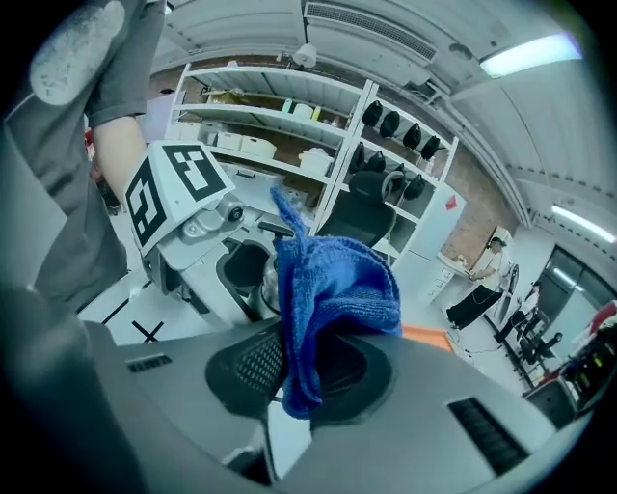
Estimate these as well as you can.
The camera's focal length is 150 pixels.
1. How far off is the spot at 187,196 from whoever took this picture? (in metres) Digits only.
0.085
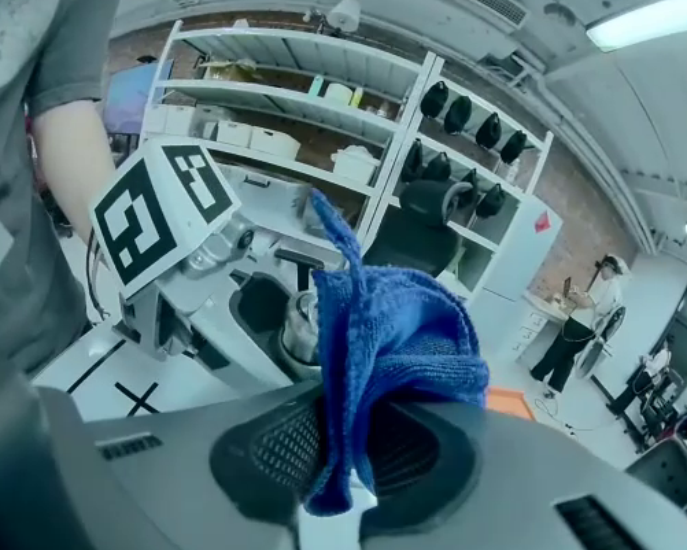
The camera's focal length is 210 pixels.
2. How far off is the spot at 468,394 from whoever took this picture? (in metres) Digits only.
0.078
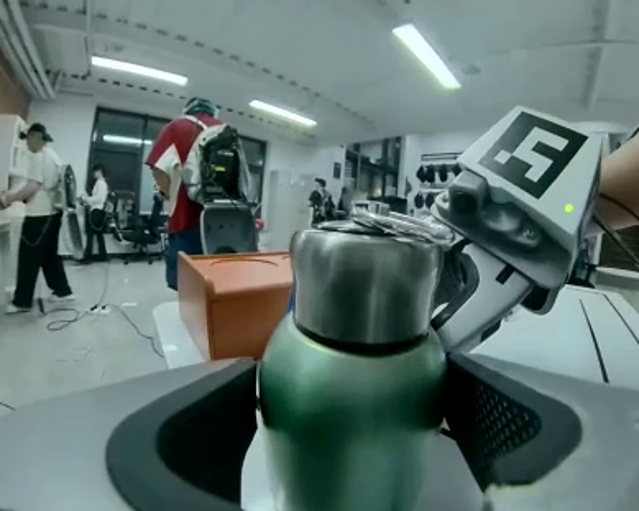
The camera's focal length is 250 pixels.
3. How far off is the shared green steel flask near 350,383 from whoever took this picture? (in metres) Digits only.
0.082
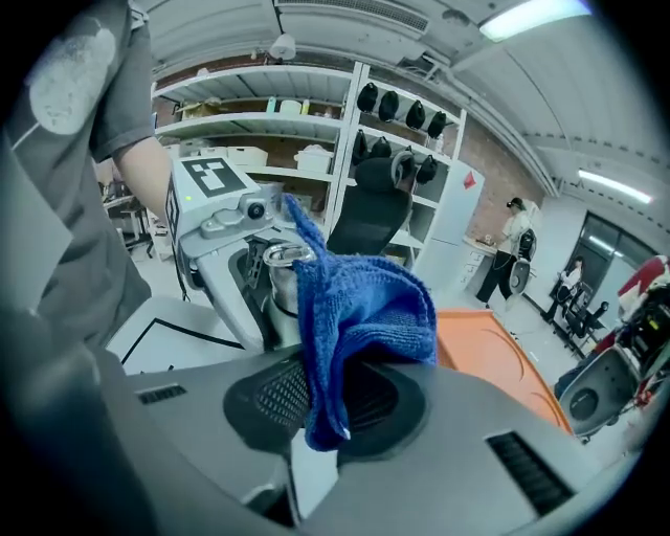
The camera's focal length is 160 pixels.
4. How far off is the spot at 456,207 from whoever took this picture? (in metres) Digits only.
1.338
